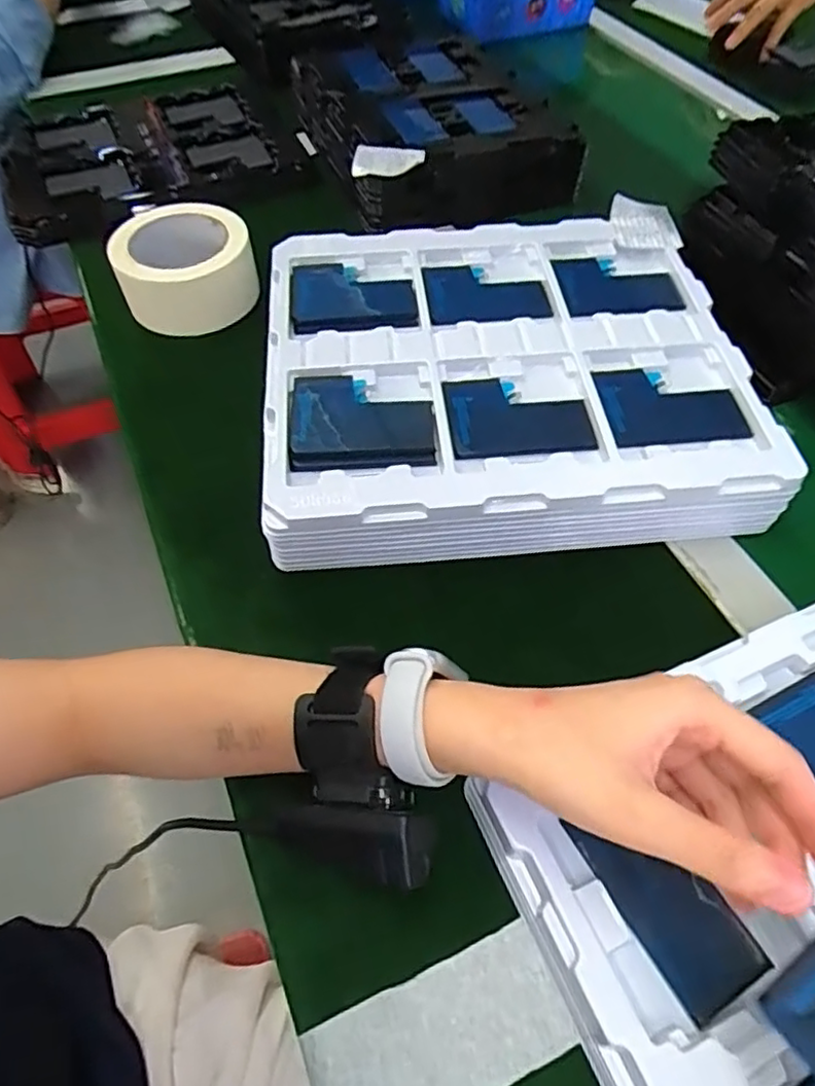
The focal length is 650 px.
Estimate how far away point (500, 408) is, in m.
0.44
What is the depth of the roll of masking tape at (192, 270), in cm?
55.2
